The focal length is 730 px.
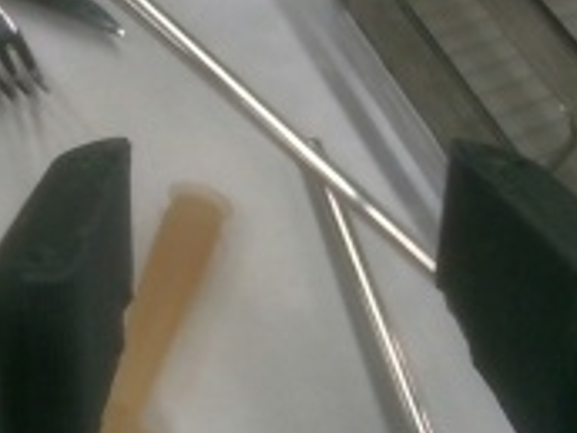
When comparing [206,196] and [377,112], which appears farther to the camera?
[377,112]

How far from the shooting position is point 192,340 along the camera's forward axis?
215mm

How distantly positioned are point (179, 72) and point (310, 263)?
84 millimetres

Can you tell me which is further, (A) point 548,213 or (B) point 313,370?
(B) point 313,370

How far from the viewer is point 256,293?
0.226 meters

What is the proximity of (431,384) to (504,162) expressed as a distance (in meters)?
0.142

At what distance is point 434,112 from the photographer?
0.256 m

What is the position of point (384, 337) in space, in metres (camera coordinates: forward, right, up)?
(0.225, 0.028, -0.035)

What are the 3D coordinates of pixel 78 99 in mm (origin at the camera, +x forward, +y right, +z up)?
(245, -73, 41)

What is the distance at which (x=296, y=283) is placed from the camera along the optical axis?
230 mm

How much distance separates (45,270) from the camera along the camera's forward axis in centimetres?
6.9

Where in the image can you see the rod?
(216, 72)

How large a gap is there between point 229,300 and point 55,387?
0.153 m

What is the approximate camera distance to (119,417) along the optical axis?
0.619 ft

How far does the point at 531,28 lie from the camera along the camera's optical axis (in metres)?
0.198

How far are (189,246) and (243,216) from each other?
28mm

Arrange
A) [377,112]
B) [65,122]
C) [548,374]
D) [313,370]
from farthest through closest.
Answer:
[377,112]
[65,122]
[313,370]
[548,374]

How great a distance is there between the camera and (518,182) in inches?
3.46
